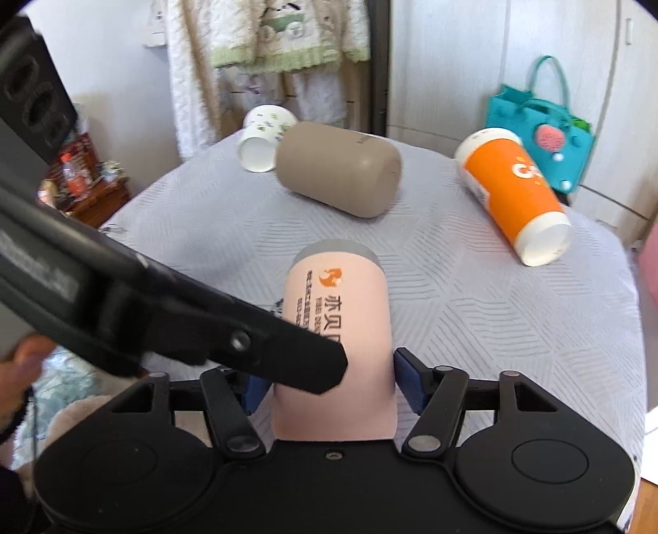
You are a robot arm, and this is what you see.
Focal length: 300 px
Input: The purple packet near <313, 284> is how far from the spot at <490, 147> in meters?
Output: No purple packet visible.
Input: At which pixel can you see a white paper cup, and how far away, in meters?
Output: <263, 139>, 0.314 m
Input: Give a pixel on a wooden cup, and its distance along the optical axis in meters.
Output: Wooden cup not visible.
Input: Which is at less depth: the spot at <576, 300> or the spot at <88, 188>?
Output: spot at <576, 300>
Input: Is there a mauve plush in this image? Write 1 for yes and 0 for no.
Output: 0
